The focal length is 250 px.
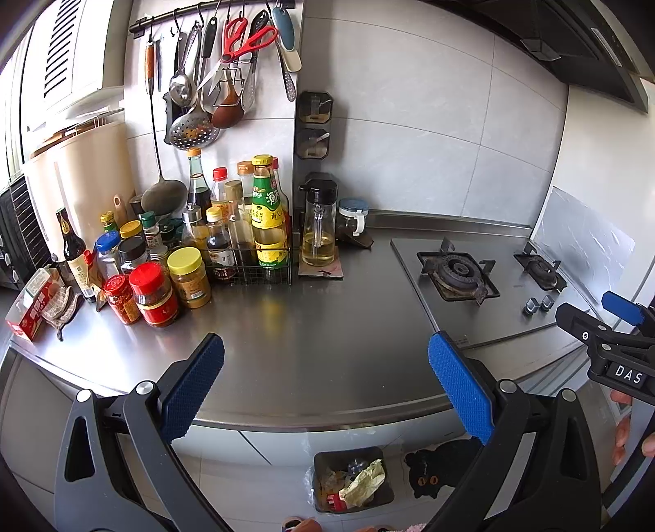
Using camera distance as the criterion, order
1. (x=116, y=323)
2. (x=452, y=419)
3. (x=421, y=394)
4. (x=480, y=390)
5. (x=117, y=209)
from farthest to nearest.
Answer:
1. (x=452, y=419)
2. (x=117, y=209)
3. (x=116, y=323)
4. (x=421, y=394)
5. (x=480, y=390)

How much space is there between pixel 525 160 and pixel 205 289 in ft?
3.742

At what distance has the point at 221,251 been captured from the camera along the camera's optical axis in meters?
0.476

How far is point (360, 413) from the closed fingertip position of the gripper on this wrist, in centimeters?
27.4

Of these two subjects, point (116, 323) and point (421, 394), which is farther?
point (116, 323)

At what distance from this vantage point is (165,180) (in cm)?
47.6

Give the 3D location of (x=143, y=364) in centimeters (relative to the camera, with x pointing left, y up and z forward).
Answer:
(33.0, -18.2, 33.4)

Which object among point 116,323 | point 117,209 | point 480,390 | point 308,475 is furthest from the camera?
point 308,475

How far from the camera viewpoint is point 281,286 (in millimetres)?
543

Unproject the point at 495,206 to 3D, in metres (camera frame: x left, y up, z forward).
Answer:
(-0.660, 0.222, 0.816)

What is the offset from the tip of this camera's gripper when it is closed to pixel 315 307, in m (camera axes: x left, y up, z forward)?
(0.026, -0.054, 0.367)

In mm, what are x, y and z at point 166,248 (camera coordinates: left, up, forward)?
(324, 30, 430)

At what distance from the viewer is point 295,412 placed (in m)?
0.319

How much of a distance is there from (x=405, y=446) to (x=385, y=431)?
15.51 inches

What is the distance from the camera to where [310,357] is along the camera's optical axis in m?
0.403

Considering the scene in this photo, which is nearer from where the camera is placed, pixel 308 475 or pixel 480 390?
pixel 480 390

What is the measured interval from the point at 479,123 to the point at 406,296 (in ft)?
2.041

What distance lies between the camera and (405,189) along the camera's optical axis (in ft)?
2.458

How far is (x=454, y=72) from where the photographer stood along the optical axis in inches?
20.31

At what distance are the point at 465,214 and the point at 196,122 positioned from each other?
891 mm

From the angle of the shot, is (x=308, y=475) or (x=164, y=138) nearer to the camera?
(x=164, y=138)

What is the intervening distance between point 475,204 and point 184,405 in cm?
98.6

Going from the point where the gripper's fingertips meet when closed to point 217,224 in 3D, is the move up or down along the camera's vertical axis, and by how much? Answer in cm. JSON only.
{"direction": "up", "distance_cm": 11.1}

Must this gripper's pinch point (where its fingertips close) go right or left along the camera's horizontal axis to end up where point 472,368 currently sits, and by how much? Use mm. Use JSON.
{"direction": "right", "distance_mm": 54}

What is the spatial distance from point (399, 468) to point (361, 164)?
3.985 ft

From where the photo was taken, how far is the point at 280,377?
36.6cm

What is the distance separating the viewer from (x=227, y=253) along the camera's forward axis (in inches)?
19.21
